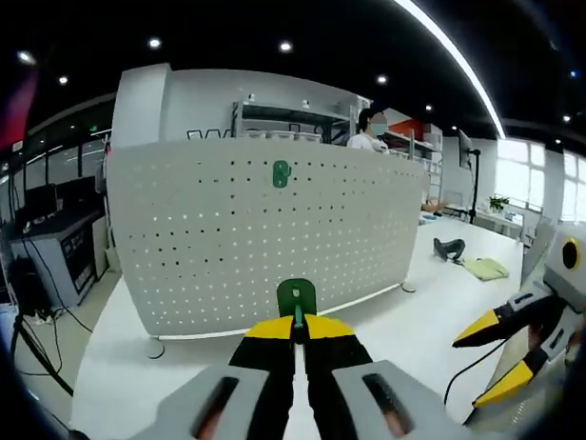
[request] Please tell me the depth of the white table at 403,331 as seen from the camera. (Unit: millimetres) Format: JSON
[reply] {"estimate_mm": 354}
[request] Is pixel 279,278 nearer the camera than pixel 169,253, or is it the reverse? Format: JSON
[reply] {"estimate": "pixel 169,253"}
[request] Judging from the image, how far is the white perforated mounting plate at 270,246 from the white table at 403,331? (Unit: millimetres) Format: JSON
[reply] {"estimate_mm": 357}
